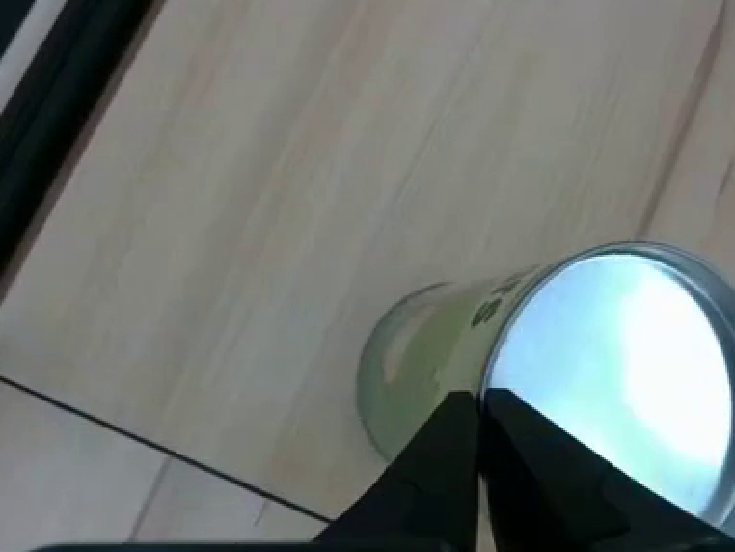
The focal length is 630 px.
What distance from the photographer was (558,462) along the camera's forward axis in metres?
0.073

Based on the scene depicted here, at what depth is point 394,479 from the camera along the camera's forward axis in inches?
2.77

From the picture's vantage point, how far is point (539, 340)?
121 millimetres

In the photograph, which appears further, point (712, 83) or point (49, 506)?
point (712, 83)

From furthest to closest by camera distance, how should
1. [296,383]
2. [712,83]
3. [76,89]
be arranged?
1. [712,83]
2. [76,89]
3. [296,383]

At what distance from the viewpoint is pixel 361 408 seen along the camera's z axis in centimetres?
21.2

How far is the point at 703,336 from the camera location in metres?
0.127

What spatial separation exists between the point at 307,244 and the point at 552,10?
133 mm

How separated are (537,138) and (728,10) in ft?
0.477

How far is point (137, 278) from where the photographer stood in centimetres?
22.5

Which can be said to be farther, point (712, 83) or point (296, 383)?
point (712, 83)

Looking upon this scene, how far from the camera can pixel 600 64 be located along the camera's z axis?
0.239 metres

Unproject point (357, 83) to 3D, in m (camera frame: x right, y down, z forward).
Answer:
(-0.003, -0.071, 0.239)

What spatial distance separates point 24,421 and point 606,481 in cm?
25.7

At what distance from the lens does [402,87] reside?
23.8cm

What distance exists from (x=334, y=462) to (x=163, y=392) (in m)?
0.063

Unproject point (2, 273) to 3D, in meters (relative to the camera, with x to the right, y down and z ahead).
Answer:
(-0.146, -0.001, 0.263)

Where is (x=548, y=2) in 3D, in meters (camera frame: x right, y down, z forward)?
(0.071, -0.107, 0.245)

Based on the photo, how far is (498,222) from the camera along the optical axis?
0.228 m

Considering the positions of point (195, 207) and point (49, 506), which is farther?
point (49, 506)

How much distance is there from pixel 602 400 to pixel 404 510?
0.244 feet

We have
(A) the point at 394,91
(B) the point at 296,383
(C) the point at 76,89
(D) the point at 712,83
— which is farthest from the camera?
(D) the point at 712,83
